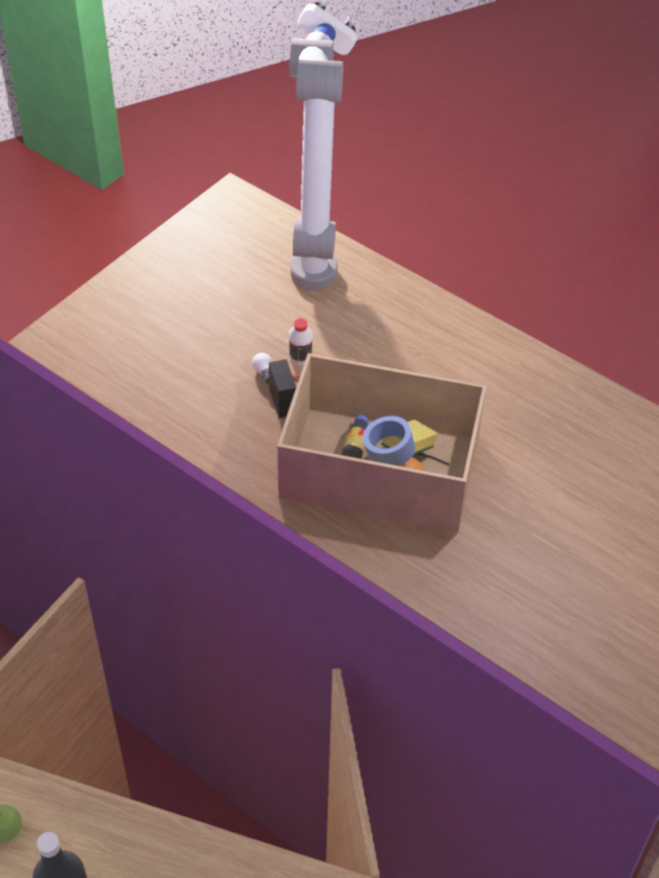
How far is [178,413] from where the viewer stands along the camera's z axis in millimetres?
3046

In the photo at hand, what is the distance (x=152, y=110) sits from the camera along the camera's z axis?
201.32 inches

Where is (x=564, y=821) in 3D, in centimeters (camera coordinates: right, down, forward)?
(39.4, 64.3, 233.8)

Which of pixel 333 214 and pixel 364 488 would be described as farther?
pixel 333 214

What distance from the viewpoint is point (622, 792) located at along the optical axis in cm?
215.4

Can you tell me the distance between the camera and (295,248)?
3.215 m

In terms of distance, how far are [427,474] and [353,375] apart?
1.075 ft

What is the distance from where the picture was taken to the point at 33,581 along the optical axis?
332.4 centimetres

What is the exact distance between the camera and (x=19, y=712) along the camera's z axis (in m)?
2.601

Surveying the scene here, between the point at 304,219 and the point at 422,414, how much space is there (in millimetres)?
556

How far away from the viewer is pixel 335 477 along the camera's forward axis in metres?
2.806

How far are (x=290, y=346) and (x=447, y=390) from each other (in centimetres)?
40.3

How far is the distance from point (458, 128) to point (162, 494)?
114.55 inches

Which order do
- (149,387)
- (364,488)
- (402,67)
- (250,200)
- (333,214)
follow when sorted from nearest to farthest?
1. (364,488)
2. (149,387)
3. (250,200)
4. (333,214)
5. (402,67)

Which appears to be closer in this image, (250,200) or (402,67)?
(250,200)

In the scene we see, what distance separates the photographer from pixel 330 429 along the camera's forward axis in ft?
9.911

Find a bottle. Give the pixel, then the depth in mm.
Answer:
[355, 438], 2932 mm

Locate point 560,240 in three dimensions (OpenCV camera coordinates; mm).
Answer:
(779, -669, 4696)
